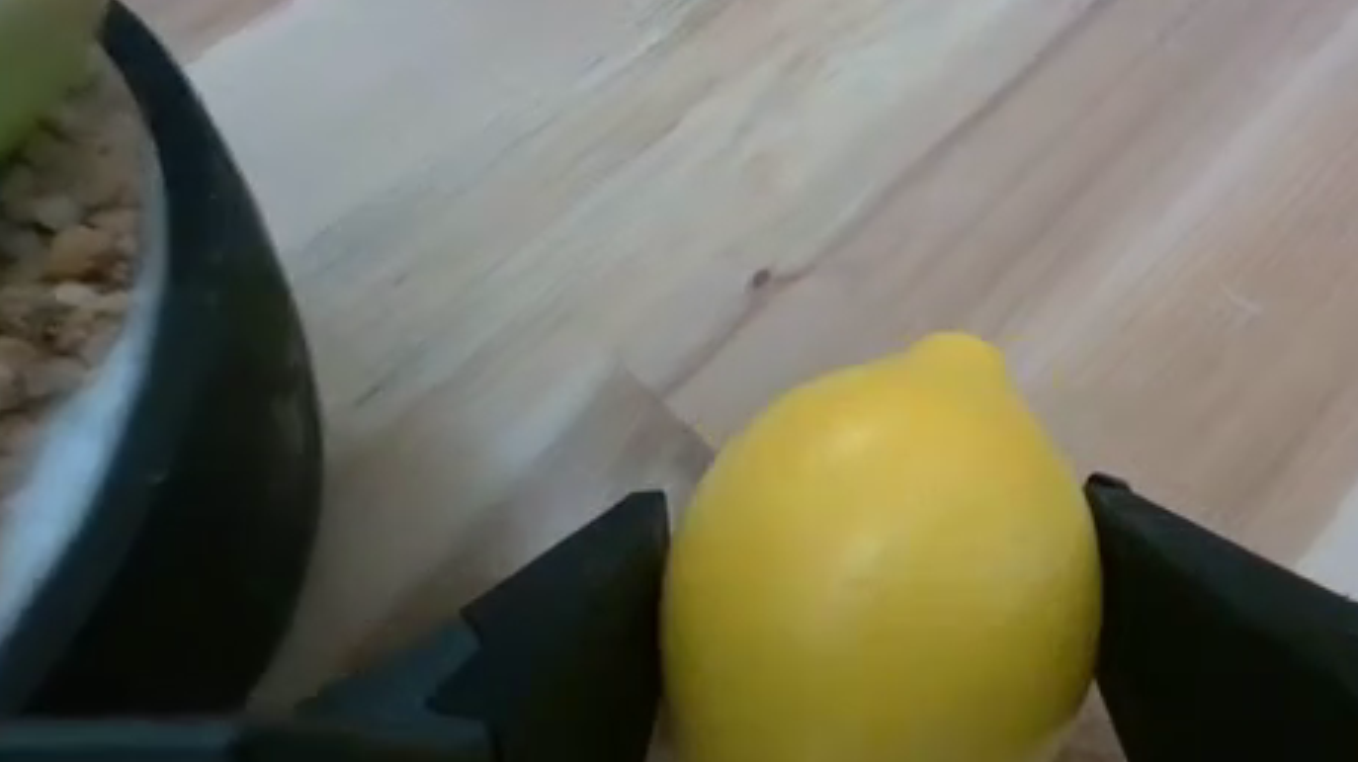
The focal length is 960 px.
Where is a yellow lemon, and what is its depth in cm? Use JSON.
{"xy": [882, 594], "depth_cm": 8.1}
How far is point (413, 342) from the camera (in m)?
0.135
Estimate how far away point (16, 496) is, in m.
0.062
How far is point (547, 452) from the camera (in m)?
0.128
